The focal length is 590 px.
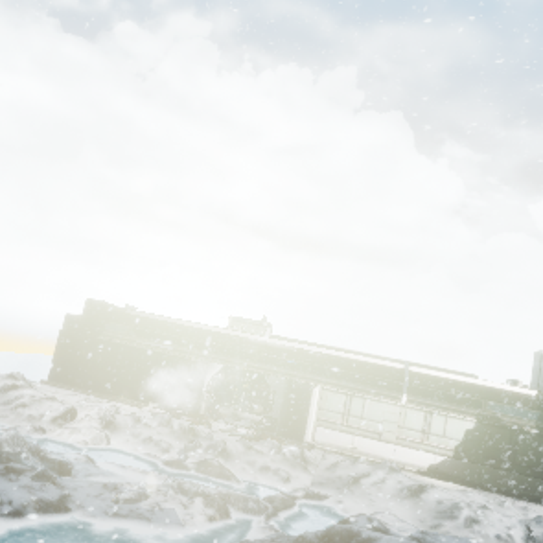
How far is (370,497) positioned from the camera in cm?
2275

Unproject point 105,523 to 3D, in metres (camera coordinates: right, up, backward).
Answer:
(-4.18, -6.27, -14.60)

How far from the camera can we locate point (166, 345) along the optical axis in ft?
101

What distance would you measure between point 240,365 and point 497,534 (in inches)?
528

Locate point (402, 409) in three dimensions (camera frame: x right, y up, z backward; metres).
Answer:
(5.82, -6.31, -27.72)

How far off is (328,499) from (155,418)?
26.8 feet

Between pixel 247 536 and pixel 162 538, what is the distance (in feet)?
8.82

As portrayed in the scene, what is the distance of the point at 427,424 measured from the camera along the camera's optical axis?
27434 mm

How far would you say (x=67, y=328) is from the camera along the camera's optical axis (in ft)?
104

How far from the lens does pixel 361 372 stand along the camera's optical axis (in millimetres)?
30418

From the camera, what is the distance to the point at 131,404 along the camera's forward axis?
95.8 ft

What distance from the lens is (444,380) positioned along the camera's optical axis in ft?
99.5

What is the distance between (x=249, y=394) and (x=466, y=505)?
17545 millimetres

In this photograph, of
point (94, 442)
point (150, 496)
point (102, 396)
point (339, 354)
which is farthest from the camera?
point (339, 354)

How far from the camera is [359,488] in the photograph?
76.3 ft

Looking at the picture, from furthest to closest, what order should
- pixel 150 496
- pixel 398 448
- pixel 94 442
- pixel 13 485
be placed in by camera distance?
pixel 398 448, pixel 94 442, pixel 150 496, pixel 13 485

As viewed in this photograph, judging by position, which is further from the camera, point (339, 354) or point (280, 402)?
point (339, 354)

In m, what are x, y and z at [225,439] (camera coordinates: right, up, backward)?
(-2.18, -7.51, -26.58)

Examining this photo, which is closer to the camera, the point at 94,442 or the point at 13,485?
the point at 13,485

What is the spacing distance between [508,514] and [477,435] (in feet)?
12.4

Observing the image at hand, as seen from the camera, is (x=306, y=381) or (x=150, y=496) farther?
(x=306, y=381)

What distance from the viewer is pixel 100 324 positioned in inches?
1257

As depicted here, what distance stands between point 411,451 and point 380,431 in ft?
5.14
